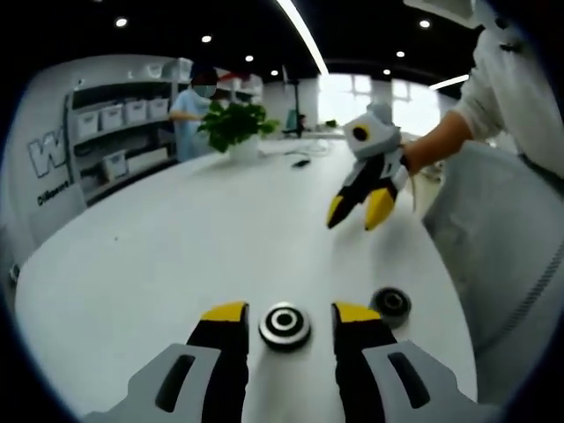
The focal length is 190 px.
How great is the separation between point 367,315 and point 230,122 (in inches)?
30.89

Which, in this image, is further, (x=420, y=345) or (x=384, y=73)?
(x=384, y=73)

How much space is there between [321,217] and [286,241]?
0.302 feet

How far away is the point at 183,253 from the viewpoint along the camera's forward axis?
9.72 inches

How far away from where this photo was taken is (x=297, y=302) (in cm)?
17.2

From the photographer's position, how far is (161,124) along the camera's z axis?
202.0cm

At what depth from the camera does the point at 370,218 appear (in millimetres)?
181

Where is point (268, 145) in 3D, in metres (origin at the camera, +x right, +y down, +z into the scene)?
(-0.139, -0.517, 1.308)

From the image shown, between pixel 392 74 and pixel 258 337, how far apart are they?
19.530 ft

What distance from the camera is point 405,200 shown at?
0.38 m

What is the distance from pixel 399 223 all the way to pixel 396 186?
0.13 metres

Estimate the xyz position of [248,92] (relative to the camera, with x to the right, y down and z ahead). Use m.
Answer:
(-0.840, -2.725, 3.411)

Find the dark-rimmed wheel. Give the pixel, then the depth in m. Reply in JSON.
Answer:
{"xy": [285, 327], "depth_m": 0.127}

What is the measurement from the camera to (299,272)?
0.21 meters

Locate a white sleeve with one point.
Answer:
[493, 97]

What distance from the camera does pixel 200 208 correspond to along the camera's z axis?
1.278ft

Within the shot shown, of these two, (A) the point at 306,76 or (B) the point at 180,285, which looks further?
(A) the point at 306,76

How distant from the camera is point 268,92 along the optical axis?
4.57 m

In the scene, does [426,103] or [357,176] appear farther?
[426,103]
